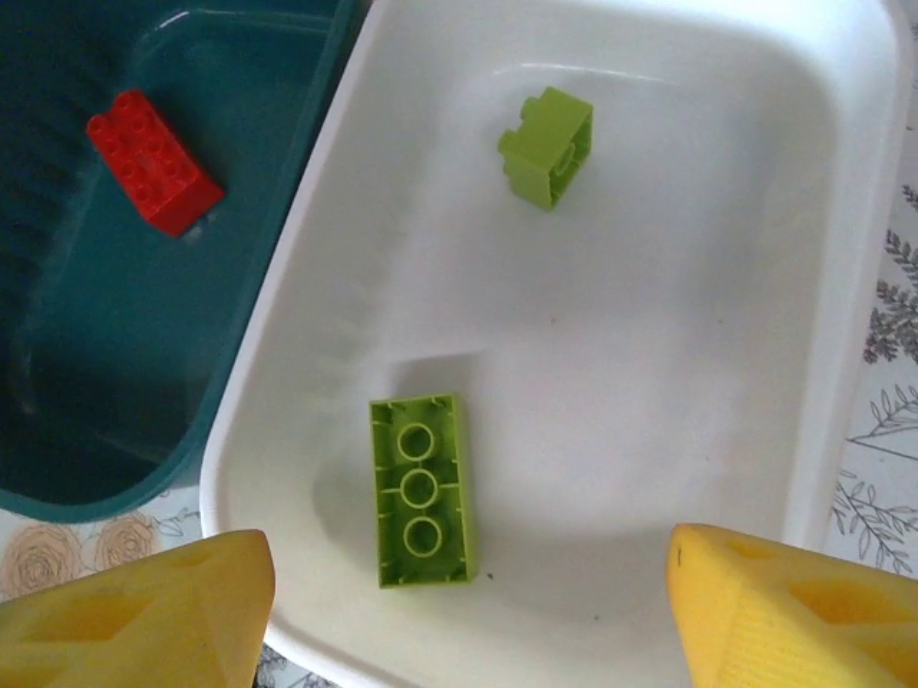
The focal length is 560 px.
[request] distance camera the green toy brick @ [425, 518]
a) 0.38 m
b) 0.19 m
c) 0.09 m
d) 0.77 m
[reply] b) 0.19 m
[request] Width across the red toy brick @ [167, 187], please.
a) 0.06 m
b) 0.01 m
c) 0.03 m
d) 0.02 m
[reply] c) 0.03 m
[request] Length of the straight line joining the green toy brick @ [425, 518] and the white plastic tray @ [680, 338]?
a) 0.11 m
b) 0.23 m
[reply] a) 0.11 m
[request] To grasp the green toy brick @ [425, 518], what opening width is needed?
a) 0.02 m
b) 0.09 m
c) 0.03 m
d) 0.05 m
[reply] c) 0.03 m
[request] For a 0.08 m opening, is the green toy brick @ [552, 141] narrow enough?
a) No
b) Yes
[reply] b) Yes
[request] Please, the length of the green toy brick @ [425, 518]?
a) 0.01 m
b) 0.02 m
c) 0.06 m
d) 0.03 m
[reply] c) 0.06 m
